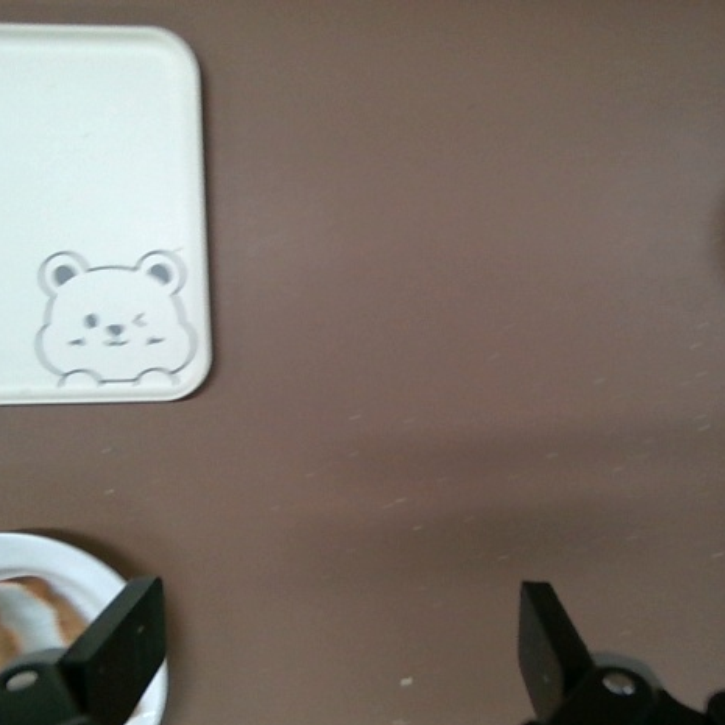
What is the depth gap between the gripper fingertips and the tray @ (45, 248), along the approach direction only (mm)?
about 299 mm
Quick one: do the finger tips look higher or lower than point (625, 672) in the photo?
higher
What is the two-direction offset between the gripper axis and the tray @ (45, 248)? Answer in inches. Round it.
9 in left, then 5 in up
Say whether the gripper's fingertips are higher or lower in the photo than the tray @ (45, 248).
lower
